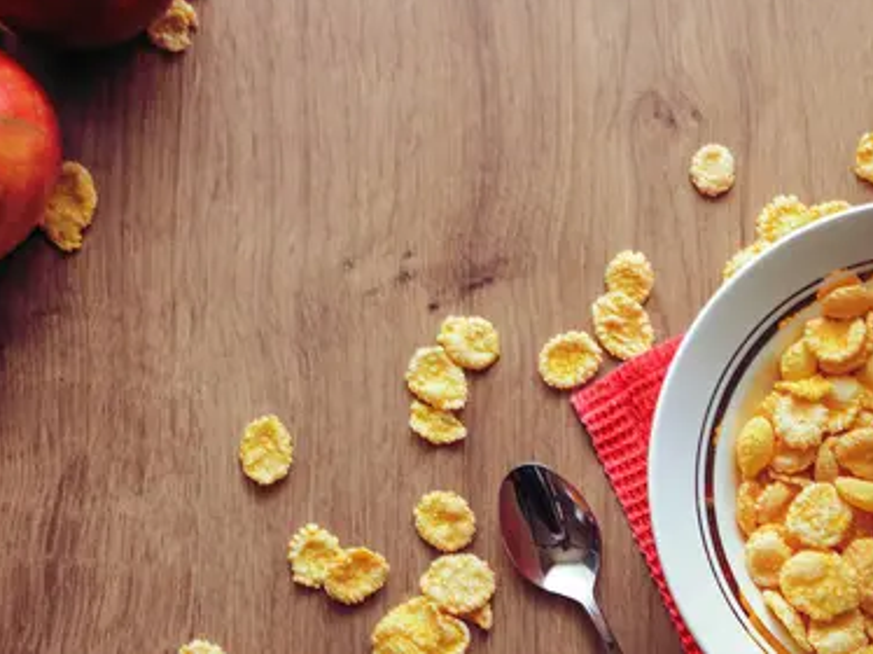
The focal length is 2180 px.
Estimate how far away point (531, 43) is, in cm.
72.8
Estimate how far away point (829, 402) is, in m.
0.690
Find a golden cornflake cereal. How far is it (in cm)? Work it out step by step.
Location: (71, 206)
Endpoints: (61, 248), (78, 164)
Apparent size = √((78 − 61)² + (248 − 164)²) = 86 px
Real size ≈ 2.8 cm
Depth = focal length × real size ÷ apparent size = 2180 × 2.8 ÷ 86 = 71.0 cm
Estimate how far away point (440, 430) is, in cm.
71.5
